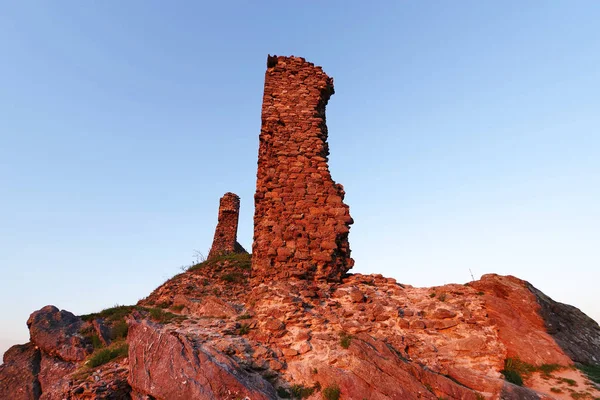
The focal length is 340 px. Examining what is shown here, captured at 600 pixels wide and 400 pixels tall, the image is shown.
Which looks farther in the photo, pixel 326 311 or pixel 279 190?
pixel 279 190

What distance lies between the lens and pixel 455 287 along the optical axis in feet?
26.1

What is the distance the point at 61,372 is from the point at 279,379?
4.69 meters

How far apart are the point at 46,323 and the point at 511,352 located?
10.0 m

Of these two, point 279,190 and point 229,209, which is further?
point 229,209

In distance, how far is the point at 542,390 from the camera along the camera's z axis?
5609 millimetres

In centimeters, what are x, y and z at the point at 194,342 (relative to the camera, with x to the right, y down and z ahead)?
(-168, 227, 537)

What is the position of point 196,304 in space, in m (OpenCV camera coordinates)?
(-2.73, 2.76, 8.90)

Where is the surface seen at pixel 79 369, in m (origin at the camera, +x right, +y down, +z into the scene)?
(-3.62, 2.78, 5.54)

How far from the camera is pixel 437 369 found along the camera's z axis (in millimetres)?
5879

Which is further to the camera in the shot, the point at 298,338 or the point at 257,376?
the point at 298,338

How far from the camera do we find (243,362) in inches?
212

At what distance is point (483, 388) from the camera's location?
542 cm

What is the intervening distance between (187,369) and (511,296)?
6955 mm

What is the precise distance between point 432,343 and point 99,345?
7.09 m

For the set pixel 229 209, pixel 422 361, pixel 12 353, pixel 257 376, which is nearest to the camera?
pixel 257 376

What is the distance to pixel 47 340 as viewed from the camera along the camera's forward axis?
7406 mm

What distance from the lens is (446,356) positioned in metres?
6.25

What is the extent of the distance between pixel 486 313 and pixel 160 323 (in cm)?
685

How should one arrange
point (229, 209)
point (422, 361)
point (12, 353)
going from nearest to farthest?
point (422, 361) < point (12, 353) < point (229, 209)

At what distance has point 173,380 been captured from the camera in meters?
4.58

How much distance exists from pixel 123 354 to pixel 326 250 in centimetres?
448

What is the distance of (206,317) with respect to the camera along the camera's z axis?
7.33 m
